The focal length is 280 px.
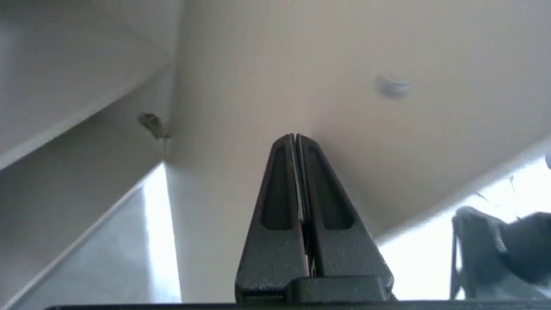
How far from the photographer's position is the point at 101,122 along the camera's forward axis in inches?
25.18

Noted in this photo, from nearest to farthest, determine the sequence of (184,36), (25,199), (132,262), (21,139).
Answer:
(21,139) < (184,36) < (25,199) < (132,262)

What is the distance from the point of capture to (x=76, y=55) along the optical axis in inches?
15.77

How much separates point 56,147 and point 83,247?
0.220 metres

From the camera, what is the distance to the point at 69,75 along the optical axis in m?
0.376

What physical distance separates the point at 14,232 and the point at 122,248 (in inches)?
8.10

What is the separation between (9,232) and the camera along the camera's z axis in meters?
0.460

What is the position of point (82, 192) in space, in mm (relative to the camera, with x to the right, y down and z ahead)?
(-375, 69, 542)

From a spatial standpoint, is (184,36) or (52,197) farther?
(52,197)

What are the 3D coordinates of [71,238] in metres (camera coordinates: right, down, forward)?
(-0.362, 0.146, 0.493)

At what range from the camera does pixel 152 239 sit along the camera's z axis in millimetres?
663

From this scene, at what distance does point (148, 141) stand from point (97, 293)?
328 mm

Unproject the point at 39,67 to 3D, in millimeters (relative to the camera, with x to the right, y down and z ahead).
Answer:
(-311, -118, 367)

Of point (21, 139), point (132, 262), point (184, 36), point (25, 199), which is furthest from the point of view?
point (132, 262)

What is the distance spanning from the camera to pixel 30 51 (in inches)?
14.83

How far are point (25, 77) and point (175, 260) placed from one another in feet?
1.538

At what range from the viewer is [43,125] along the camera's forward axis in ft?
1.053

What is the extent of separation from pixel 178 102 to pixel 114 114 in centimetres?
24.2

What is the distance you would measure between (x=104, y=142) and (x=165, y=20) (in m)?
0.341

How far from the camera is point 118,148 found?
622 mm

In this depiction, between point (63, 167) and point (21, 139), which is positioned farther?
point (63, 167)

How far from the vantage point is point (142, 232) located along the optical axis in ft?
2.181

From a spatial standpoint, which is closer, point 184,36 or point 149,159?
point 184,36
